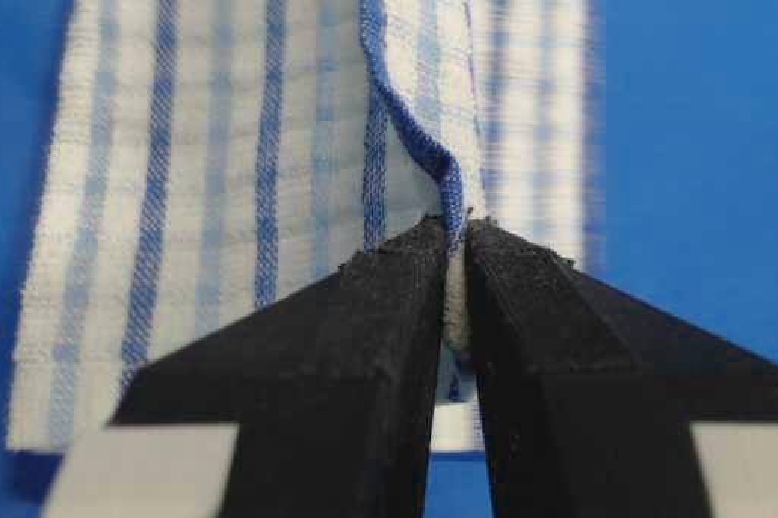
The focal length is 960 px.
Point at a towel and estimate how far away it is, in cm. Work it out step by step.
Position in the image: (327, 50)
Edges: (49, 153), (598, 153)
Apparent size = 598 - 49 = 549 px
True size ≈ 14.1 cm
Distance from the camera = focal length · true size / apparent size = 960 · 14.1 / 549 = 24.7 cm
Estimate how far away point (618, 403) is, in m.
0.07
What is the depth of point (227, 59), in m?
0.24
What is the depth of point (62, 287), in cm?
21.2
